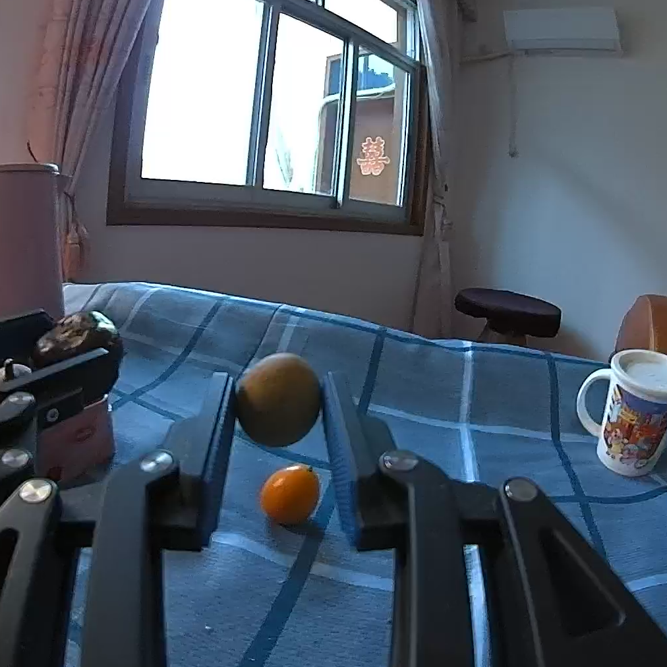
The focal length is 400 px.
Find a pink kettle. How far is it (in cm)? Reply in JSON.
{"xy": [14, 222], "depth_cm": 41.8}
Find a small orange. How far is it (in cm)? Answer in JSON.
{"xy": [288, 499], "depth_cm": 21.2}
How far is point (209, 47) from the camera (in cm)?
137.4
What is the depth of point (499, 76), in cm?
209.9
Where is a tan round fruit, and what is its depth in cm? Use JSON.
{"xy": [277, 395], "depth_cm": 11.2}
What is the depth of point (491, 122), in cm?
221.0
